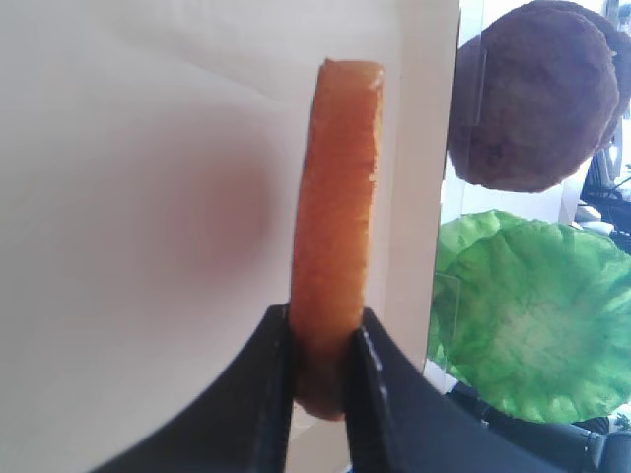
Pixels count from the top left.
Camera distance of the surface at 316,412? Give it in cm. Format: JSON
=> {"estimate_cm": 10.1}
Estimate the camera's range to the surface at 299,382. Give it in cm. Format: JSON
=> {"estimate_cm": 9.9}
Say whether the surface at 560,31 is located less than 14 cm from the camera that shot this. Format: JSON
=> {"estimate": false}
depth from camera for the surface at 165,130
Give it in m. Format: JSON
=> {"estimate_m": 0.143}
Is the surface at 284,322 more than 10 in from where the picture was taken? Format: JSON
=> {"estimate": false}
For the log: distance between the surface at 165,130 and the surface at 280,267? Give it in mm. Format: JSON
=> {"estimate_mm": 75}
